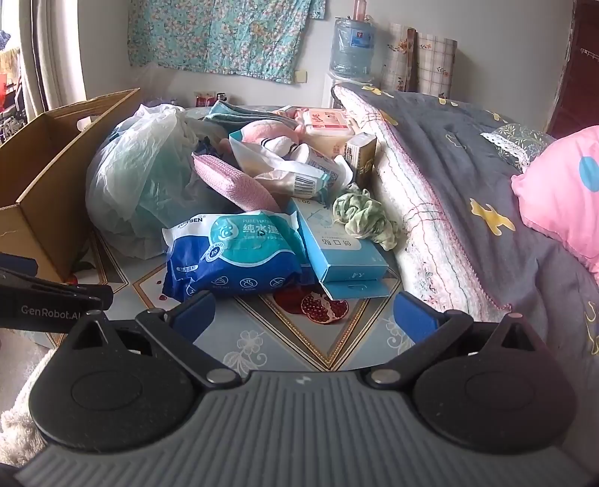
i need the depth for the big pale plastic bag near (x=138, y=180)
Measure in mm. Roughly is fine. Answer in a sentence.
Looking through the camera, the big pale plastic bag near (x=138, y=180) is about 263 mm away.

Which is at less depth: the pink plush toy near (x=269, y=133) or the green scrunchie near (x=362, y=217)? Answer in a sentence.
Between the pink plush toy near (x=269, y=133) and the green scrunchie near (x=362, y=217), the one more in the foreground is the green scrunchie.

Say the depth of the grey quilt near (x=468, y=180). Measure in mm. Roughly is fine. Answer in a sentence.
The grey quilt near (x=468, y=180) appears at a camera distance of 392 mm.

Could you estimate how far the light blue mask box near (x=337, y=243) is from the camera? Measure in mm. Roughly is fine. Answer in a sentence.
In this image, the depth of the light blue mask box near (x=337, y=243) is roughly 269 mm.

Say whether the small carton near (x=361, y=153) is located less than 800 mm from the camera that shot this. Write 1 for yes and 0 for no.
1

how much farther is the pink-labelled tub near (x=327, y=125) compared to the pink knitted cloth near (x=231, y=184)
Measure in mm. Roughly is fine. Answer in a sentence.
The extra depth of the pink-labelled tub near (x=327, y=125) over the pink knitted cloth near (x=231, y=184) is 205 mm.

